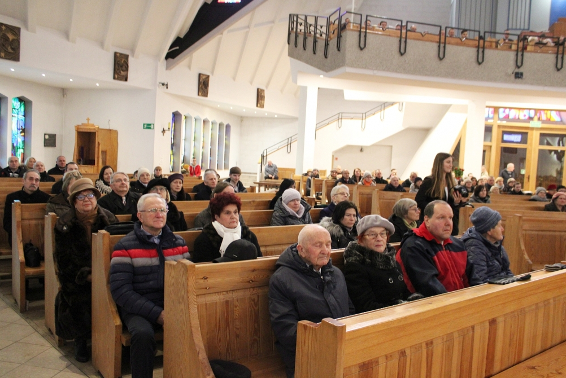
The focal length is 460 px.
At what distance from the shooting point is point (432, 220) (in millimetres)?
2740

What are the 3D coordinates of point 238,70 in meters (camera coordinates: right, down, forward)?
(-1.80, -4.81, 18.73)

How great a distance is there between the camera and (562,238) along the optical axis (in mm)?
5104

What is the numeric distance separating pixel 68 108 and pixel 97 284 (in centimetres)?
1407

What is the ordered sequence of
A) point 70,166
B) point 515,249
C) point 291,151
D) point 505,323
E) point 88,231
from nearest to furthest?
point 505,323 < point 88,231 < point 515,249 < point 70,166 < point 291,151

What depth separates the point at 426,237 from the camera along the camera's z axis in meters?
2.75

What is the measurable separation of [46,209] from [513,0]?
1802cm

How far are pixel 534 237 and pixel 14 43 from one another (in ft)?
38.9

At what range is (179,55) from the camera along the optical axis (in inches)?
601

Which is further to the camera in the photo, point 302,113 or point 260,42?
point 260,42

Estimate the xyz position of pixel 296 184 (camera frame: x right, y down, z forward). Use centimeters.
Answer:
(36, -11, 1204)

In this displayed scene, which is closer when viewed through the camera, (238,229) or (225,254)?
(225,254)

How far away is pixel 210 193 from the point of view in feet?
19.3

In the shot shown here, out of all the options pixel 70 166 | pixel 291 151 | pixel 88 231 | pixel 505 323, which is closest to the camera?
pixel 505 323

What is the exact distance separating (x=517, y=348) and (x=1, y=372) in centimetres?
286

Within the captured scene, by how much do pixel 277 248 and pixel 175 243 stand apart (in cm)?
111

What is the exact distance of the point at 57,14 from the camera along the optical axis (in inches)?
465

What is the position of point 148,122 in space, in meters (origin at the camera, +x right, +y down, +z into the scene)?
(-4.43, -2.21, 15.18)

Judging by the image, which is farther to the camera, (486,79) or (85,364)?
(486,79)

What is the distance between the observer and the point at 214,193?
3.97m

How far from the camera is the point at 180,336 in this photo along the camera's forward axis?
6.78ft

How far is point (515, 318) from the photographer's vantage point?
81.6 inches

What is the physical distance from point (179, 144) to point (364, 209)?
37.6ft
